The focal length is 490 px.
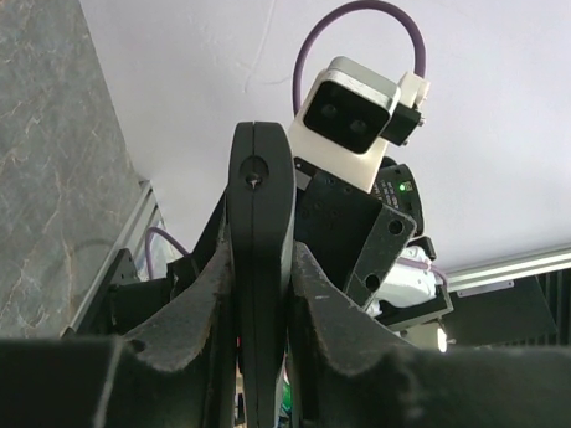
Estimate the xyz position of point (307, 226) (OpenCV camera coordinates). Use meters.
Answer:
(0.012, 0.007, 0.266)

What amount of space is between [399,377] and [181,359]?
0.124 ft

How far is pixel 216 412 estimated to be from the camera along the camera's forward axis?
76 mm

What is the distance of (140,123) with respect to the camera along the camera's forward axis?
2.385ft

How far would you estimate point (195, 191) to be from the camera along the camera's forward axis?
0.79 meters

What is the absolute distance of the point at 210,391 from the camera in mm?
68

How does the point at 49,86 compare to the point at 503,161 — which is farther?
the point at 503,161

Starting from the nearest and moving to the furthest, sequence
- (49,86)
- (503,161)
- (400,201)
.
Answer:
(400,201)
(49,86)
(503,161)

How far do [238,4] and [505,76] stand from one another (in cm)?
42.2

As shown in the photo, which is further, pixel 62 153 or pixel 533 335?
pixel 533 335

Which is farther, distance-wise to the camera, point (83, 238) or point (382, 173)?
point (83, 238)

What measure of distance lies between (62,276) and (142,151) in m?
0.35

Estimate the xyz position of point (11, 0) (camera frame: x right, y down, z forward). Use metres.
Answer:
(-0.256, -0.199, 0.434)

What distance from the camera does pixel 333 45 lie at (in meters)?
0.71

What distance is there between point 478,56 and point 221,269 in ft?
2.41

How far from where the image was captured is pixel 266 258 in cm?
9.3

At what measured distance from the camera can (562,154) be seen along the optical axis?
2.665 feet

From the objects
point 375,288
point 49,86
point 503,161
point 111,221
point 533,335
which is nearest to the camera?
point 375,288

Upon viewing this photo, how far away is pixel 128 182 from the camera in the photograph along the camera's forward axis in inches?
26.78

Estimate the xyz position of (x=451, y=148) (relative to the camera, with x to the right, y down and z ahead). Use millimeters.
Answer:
(271, -108, 799)

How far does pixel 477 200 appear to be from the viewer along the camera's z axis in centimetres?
84.6

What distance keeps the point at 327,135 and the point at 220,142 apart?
1.643ft

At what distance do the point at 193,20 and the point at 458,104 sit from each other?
0.43 metres
